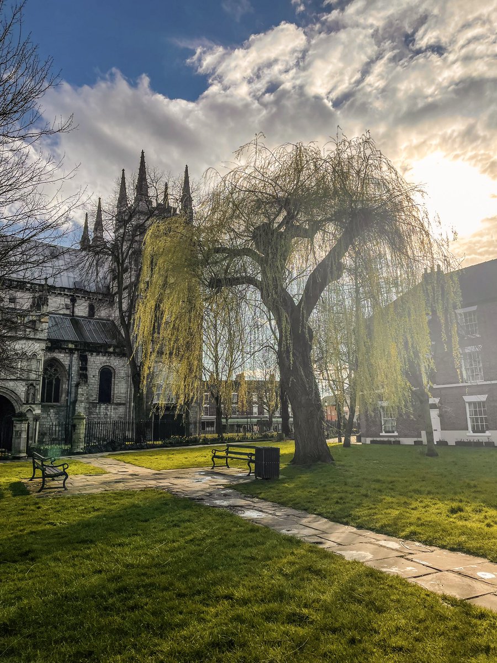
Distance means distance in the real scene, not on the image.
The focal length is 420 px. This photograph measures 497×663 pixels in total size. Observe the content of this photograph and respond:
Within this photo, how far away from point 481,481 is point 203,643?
1020cm

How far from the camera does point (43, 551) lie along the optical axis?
5.29 meters

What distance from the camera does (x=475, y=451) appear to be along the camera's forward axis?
2142cm

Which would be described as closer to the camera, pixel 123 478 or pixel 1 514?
pixel 1 514

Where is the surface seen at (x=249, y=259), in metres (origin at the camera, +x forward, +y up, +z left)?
(9.92, 1.70, -0.02)

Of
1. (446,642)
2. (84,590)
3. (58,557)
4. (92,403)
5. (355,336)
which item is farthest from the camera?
(92,403)

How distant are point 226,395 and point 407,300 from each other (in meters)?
5.40

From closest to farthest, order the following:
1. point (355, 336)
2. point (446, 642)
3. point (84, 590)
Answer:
point (446, 642) < point (84, 590) < point (355, 336)

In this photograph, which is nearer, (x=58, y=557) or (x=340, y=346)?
(x=58, y=557)

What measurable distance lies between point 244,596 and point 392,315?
6.96 metres

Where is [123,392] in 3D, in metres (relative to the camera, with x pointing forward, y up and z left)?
(33.53, -4.90, 9.99)

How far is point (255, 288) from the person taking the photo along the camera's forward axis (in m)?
10.1

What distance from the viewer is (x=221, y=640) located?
314 cm

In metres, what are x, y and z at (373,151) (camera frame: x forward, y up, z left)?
(9.96, 4.30, -2.98)

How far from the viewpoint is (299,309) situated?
11719 mm

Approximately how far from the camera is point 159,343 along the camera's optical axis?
37.8ft

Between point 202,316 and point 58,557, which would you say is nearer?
point 58,557

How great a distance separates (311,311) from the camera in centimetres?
1018

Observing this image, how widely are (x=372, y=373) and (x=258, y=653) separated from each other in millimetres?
7569

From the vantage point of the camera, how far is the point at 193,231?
1062 cm

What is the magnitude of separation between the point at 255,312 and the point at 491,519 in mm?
5979

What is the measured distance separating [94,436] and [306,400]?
20.3 meters

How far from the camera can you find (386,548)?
531 centimetres
